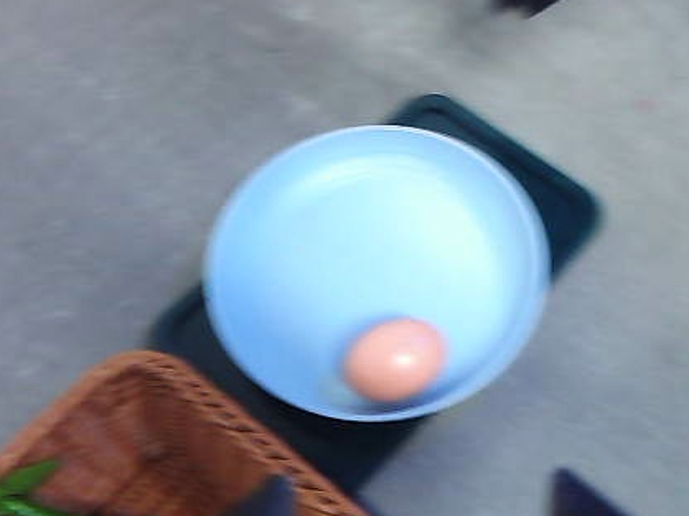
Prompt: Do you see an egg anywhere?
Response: yep

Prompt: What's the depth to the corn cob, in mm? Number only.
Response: corn cob not visible

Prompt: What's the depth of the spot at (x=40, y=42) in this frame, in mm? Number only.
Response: 635

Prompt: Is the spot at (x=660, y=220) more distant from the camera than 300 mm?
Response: yep

